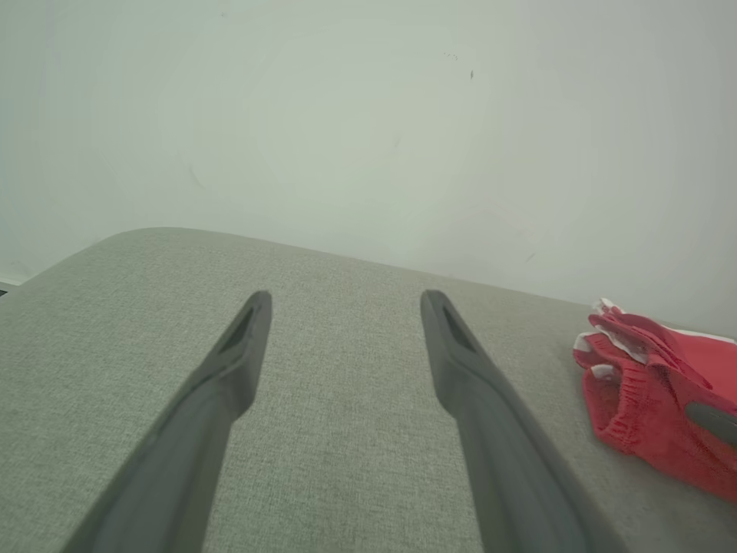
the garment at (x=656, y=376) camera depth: 0.245 meters.
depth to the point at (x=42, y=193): 0.629 meters.
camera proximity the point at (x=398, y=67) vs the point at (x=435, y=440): The point at (x=435, y=440).
